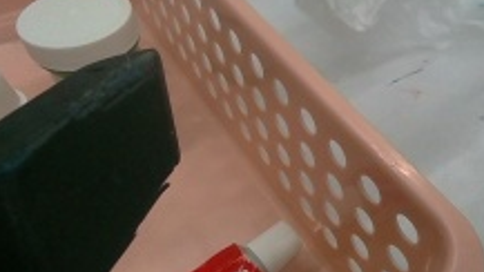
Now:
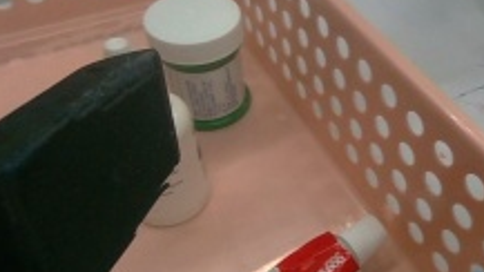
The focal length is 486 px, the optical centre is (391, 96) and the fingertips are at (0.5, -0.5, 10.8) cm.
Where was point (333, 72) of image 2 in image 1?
[232, 69]
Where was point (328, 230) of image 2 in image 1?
[235, 242]
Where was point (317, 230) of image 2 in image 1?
[225, 242]
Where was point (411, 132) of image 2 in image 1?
[306, 131]
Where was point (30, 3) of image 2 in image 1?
out of view
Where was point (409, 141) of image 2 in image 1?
[307, 141]
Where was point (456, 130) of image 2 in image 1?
[344, 129]
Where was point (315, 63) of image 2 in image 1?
[217, 60]
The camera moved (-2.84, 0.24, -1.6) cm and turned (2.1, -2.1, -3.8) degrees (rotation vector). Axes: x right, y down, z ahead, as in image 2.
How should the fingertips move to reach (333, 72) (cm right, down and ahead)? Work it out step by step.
In image 1: (232, 69)
Lens distortion: small
Without the rotation = (232, 69) rotated by (-2.1, 2.1, 3.8) degrees = (253, 77)
Parallax in x = 253 - 333 = -80 px
Pixels from centre = 253 - 391 = -138 px
Depth = (focal length * move right - pixels from centre * move ahead) / parallax = (486 * (-2.84) - (-138) * (-1.6)) / (-80) = (-1380.24 - 220.8) / (-80) = -1601.04 / (-80) = 20.0 cm
Right of the camera = (x - centre x) * depth / focal length = (333 - 391) * 20.0 / 486 = -2.4 cm
Down from the camera = (y - centre y) * depth / focal length = (72 - 96) * 20.0 / 486 = -1.0 cm
From the fingertips = (right, down, depth) - fingertips = (-2.4, -1.0, 20.0) - (0.5, -0.5, 10.8) = (-2.9, -0.5, 9.2) cm
Is that point where the fingertips would close? no
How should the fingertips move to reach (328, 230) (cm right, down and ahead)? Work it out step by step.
In image 1: (235, 242)
Lens distortion: small
Without the rotation = (235, 242) rotated by (-2.1, 2.1, 3.8) degrees = (243, 250)
Parallax in x = 243 - 328 = -85 px
Pixels from centre = 243 - 391 = -148 px
Depth = (focal length * move right - pixels from centre * move ahead) / parallax = (486 * (-2.84) - (-148) * (-1.6)) / (-85) = (-1380.24 - 236.8) / (-85) = -1617.04 / (-85) = 19.0 cm
Right of the camera = (x - centre x) * depth / focal length = (328 - 391) * 19.0 / 486 = -2.5 cm
Down from the camera = (y - centre y) * depth / focal length = (230 - 96) * 19.0 / 486 = 5.2 cm
From the fingertips = (right, down, depth) - fingertips = (-2.5, 5.2, 19.0) - (0.5, -0.5, 10.8) = (-3.0, 5.7, 8.2) cm
Is that point where the fingertips would close? no
